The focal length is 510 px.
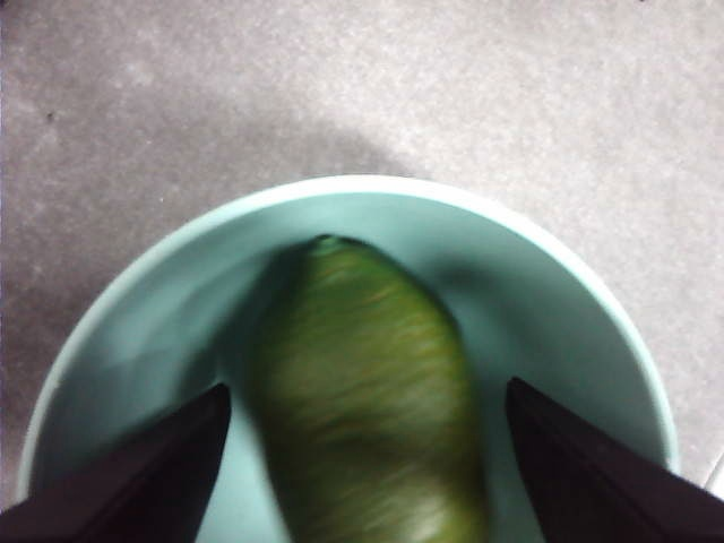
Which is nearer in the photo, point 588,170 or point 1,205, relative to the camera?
point 1,205

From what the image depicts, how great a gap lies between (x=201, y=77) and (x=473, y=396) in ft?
0.372

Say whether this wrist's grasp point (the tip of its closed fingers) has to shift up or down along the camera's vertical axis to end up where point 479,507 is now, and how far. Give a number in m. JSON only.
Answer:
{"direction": "down", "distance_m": 0.018}

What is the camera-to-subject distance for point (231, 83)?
147 mm

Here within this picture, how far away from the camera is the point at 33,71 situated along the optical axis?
0.459 feet

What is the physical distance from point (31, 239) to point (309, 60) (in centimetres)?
9.2

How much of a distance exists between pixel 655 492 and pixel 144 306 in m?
0.091

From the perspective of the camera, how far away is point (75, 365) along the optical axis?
0.089 meters

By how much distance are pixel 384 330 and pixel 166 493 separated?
0.049m

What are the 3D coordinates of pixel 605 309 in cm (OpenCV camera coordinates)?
(4.6, 0.7, 10.1)

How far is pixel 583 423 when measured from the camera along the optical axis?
9.7 centimetres

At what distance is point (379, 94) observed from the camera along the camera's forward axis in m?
0.153

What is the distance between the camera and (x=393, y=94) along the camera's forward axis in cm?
15.3

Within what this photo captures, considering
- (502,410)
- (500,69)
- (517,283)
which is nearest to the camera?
(517,283)

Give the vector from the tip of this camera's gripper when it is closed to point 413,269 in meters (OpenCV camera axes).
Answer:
(0.010, -0.030, 0.008)

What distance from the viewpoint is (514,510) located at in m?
0.129

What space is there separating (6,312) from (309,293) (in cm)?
9.1

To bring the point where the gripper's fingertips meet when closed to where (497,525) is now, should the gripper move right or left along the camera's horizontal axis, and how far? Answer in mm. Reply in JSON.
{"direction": "right", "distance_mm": 31}

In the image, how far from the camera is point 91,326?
0.089 meters

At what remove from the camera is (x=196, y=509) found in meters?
0.104

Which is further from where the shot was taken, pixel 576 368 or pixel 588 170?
pixel 588 170

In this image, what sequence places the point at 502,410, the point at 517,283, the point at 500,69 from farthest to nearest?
the point at 500,69 → the point at 502,410 → the point at 517,283

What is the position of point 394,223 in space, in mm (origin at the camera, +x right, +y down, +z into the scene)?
(5, -11, 110)

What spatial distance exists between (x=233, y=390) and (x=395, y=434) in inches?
2.34

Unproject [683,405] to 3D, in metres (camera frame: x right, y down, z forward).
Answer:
(0.101, 0.043, 0.166)

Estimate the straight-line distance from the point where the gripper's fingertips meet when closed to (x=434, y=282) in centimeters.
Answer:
3.3

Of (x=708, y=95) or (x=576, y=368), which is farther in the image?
(x=708, y=95)
